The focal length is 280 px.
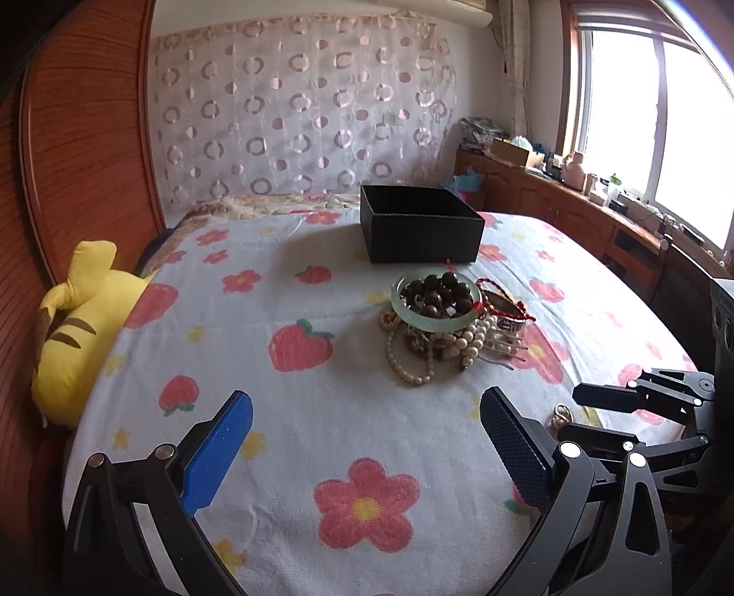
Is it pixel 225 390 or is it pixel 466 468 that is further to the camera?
pixel 225 390

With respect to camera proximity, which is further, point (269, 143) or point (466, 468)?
point (269, 143)

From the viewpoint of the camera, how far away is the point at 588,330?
23.1 cm

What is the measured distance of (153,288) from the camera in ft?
0.859

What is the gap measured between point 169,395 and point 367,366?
0.490 feet

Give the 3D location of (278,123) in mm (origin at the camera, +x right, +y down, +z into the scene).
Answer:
(-625, -1339, 1606)

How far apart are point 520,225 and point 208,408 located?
0.538 metres

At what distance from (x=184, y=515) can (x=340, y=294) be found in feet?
0.753

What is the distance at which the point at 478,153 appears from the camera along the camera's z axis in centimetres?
184.6

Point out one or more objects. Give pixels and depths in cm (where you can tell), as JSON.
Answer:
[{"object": "yellow plush toy", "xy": [78, 330]}, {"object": "cluttered wooden sideboard", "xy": [574, 193], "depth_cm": 114.6}, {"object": "open black box", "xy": [420, 225], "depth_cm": 27.8}, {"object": "flowered blanket", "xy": [321, 413], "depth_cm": 16.5}, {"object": "pale green bangle", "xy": [434, 324]}]

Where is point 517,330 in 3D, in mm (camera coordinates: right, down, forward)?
(127, 16, 214)

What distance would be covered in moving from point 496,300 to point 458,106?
2.336 m

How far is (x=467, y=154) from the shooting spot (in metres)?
1.914

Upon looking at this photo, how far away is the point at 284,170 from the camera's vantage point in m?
1.844

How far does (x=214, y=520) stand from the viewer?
0.338ft

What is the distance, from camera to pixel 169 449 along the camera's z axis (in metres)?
0.063

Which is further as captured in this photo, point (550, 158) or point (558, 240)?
point (550, 158)

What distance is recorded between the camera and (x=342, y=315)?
23.9cm
